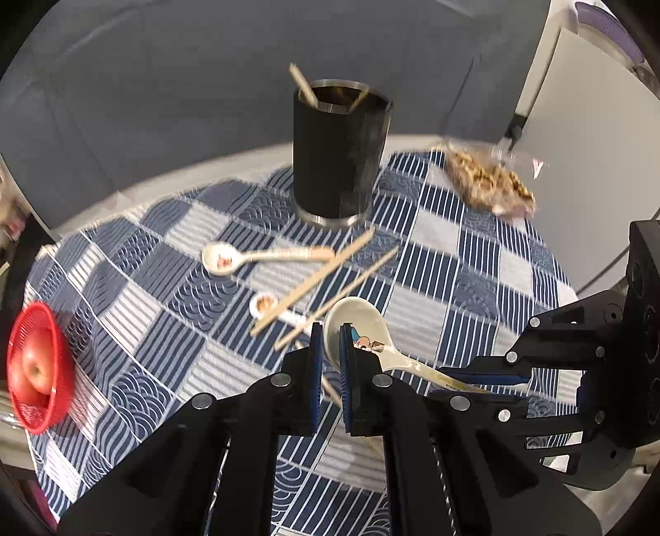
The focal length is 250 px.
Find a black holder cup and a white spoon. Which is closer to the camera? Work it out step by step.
Black holder cup: pixel (338, 144), depth ≈ 22.2 cm
White spoon: pixel (221, 257), depth ≈ 28.1 cm
Comparison: 22.2 < 28.1
Answer: black holder cup
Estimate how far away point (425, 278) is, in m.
0.29
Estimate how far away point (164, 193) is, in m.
0.35
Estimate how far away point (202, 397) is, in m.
0.07
